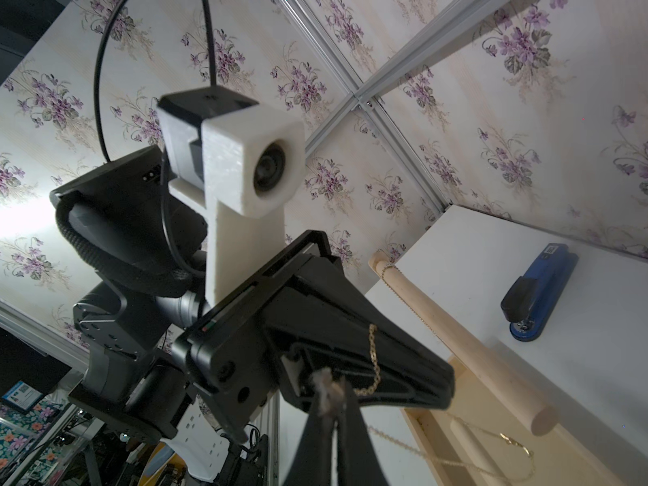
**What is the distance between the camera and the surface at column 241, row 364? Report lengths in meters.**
0.123 m

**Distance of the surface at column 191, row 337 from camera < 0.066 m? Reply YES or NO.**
NO

